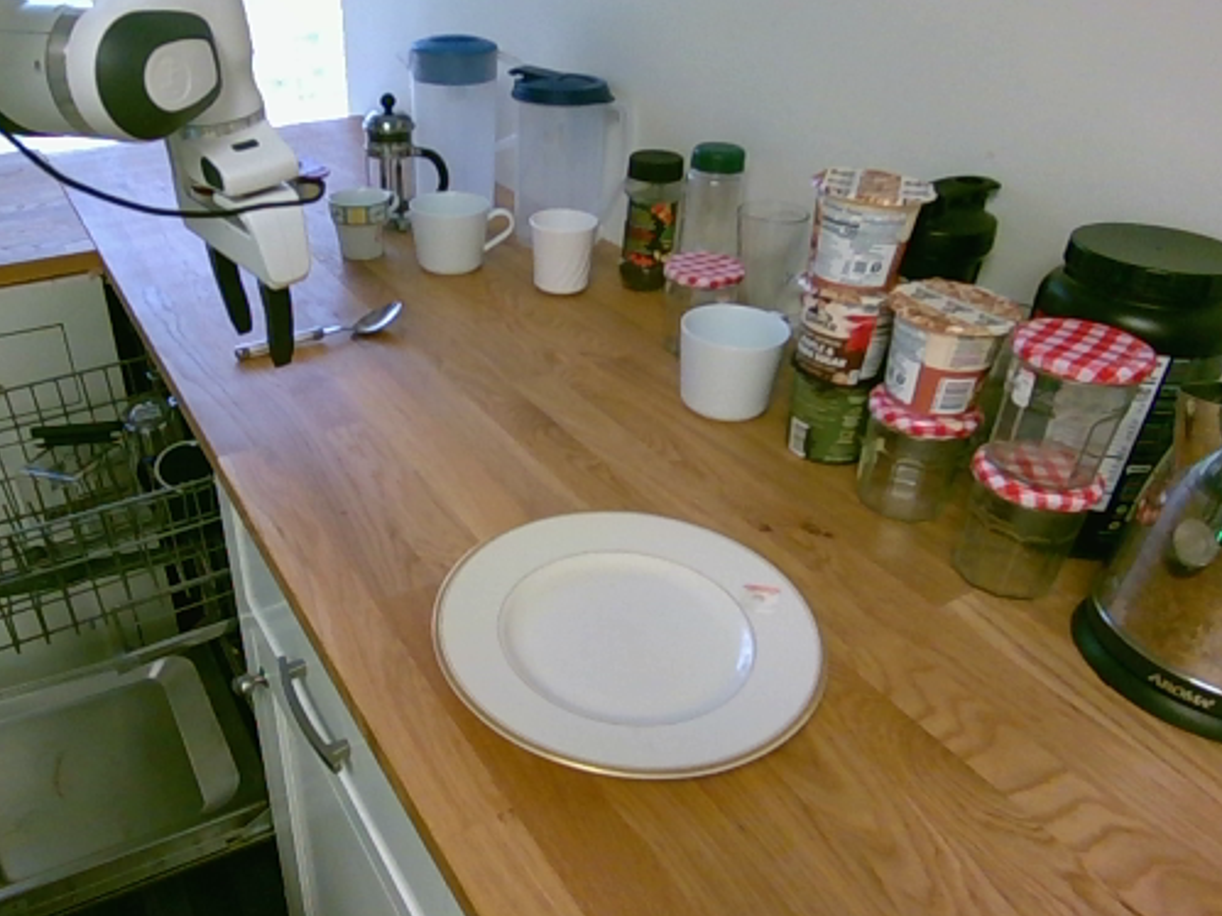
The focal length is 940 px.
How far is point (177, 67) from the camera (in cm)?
65.5
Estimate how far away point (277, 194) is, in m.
0.743
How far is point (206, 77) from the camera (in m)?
0.678
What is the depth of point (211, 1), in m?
0.687
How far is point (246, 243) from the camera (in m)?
0.774
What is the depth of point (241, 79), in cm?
73.1
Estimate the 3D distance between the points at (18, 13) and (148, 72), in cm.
11.2
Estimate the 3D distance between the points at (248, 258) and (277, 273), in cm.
4.5
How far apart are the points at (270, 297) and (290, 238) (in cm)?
7.3
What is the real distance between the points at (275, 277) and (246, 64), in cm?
16.3
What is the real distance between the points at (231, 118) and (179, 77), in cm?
7.8
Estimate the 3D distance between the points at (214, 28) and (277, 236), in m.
0.154
